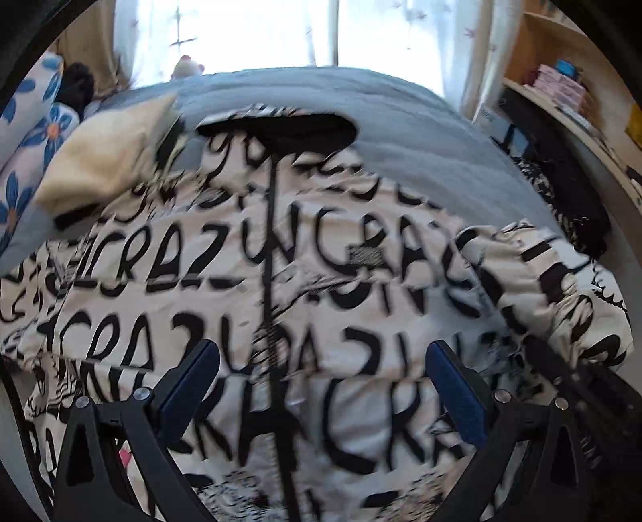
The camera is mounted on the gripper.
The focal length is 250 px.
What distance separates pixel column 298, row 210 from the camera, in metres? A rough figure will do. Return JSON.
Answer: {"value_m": 0.30}
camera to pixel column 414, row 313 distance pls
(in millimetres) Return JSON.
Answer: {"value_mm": 242}
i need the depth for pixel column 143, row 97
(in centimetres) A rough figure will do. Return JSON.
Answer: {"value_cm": 59}
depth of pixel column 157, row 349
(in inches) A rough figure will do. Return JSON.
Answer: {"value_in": 8}
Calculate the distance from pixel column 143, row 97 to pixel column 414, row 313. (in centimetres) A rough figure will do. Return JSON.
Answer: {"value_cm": 113}
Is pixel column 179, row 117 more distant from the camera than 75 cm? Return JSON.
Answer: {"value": false}
